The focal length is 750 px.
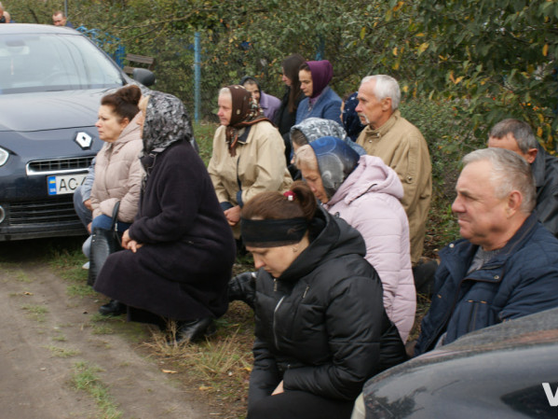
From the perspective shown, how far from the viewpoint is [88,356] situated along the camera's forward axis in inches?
179

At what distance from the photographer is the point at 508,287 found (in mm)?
2818

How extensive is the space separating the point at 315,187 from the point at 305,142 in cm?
60

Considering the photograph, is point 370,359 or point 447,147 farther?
point 447,147

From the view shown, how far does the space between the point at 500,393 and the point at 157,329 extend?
3337 mm

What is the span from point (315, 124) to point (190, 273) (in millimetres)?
1174

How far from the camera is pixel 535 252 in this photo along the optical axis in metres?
2.82

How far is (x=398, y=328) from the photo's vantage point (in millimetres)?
3579

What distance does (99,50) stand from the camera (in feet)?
25.3

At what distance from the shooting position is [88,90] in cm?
695

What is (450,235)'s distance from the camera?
21.4 feet

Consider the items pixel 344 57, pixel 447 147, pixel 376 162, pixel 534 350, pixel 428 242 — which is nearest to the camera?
pixel 534 350

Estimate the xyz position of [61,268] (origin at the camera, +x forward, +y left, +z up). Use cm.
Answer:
(617, 181, -49)

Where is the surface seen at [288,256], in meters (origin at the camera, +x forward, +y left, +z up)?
(3.13, -0.04, -0.19)

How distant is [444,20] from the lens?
4.99 m

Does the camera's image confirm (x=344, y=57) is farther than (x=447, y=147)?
Yes

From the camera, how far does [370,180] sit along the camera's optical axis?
148 inches

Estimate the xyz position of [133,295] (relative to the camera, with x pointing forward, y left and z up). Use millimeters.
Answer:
(4555, 890, -525)

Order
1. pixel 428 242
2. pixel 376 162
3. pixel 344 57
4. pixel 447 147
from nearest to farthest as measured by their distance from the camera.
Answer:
pixel 376 162, pixel 447 147, pixel 428 242, pixel 344 57

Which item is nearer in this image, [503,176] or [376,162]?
[503,176]

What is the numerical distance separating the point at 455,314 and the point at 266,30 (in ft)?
25.0

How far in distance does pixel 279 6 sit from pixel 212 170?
4604 millimetres

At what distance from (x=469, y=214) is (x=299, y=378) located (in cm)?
98
